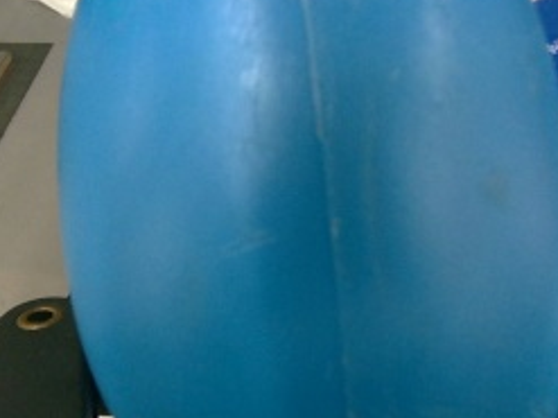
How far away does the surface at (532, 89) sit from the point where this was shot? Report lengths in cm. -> That's 6 centimetres.
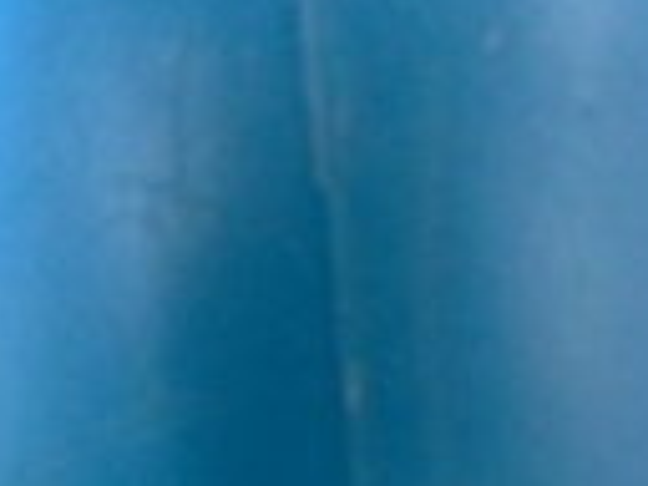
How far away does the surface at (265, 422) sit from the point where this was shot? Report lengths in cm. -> That's 5 centimetres.
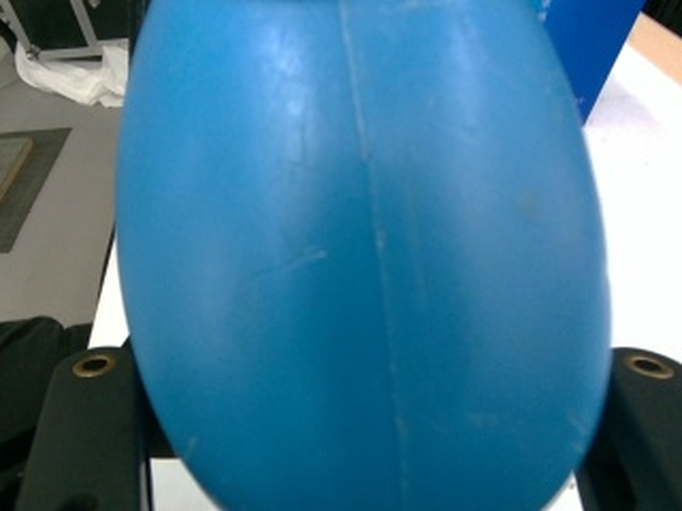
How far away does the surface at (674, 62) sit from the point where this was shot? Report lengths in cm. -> That's 51 centimetres.
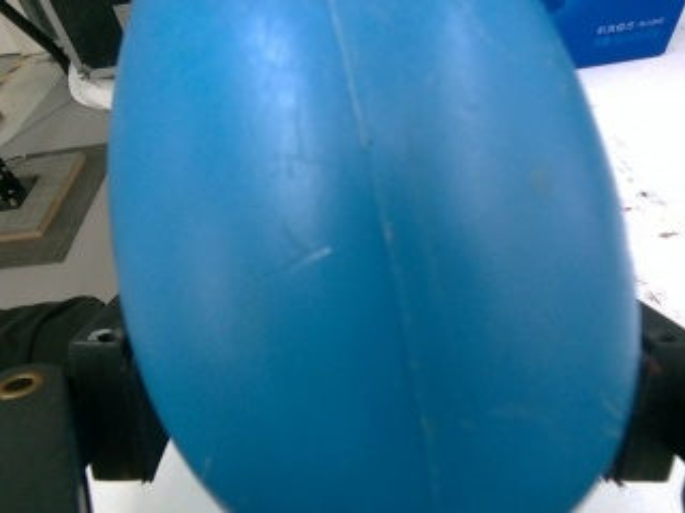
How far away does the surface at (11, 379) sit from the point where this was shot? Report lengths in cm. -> That's 6 centimetres.
